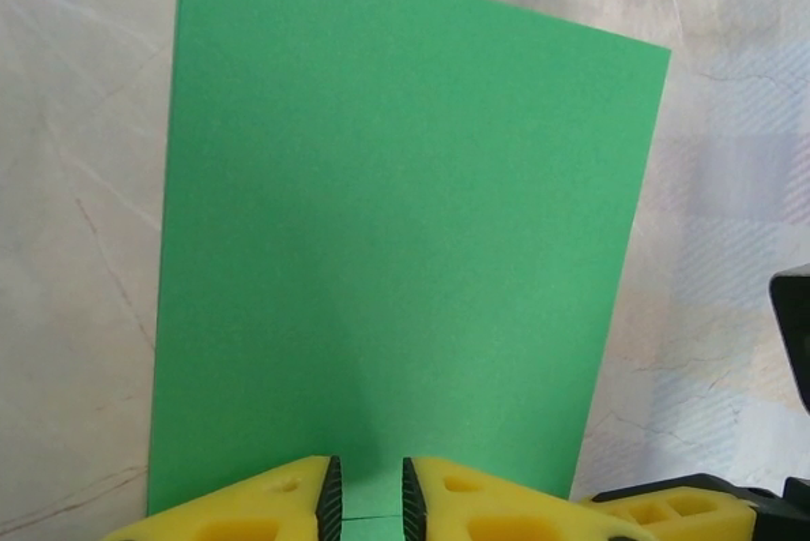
Getting the TCP in line with the green paper near (409,156) takes 0.7 centimetres to the right and 5.1 centimetres up.
Looking down the gripper's axis, the fingertips are behind the green paper near (409,156) by 2.6 centimetres.
